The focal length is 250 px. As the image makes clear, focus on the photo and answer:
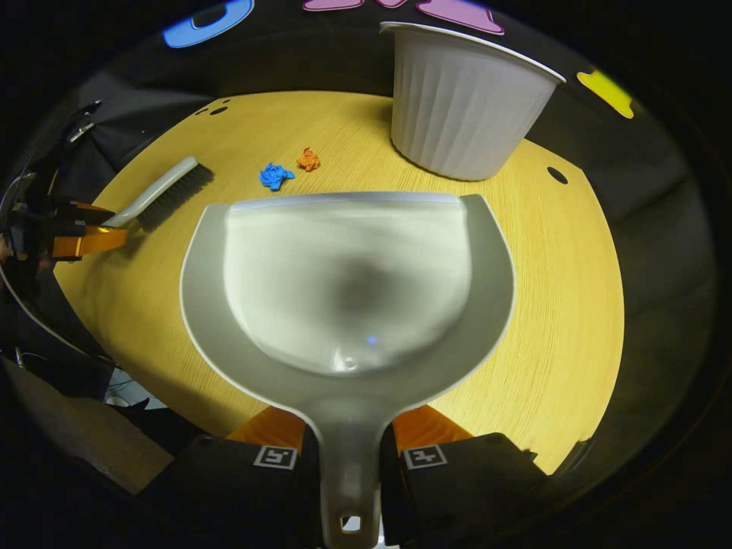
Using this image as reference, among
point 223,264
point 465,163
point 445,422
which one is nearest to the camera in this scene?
point 445,422

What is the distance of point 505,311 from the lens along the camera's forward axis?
0.125m

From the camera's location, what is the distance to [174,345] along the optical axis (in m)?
0.209

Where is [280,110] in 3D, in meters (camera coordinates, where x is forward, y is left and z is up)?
(0.410, 0.182, 0.424)

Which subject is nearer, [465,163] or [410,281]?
[410,281]

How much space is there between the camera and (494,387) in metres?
0.203

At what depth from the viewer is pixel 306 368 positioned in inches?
5.75

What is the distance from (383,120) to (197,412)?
0.592 metres

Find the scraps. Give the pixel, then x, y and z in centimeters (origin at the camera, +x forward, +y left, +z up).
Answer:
[275, 175], at (28.7, 11.9, 15.2)

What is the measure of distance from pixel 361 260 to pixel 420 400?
0.364 feet

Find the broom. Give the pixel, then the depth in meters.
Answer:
(160,194), 0.251 meters

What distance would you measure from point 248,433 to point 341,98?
66.4 cm

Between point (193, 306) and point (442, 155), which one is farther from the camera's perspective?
point (442, 155)

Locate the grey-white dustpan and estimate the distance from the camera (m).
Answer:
(347, 282), 0.169 m

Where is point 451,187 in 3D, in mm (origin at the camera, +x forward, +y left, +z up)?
(312, -123, 140)

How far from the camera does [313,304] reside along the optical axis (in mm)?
163

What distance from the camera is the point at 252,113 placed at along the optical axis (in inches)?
16.21

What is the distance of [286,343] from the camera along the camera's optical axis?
153 millimetres

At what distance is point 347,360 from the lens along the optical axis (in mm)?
151

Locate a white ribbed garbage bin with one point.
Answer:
[465, 107]

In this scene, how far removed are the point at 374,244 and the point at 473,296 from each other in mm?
82
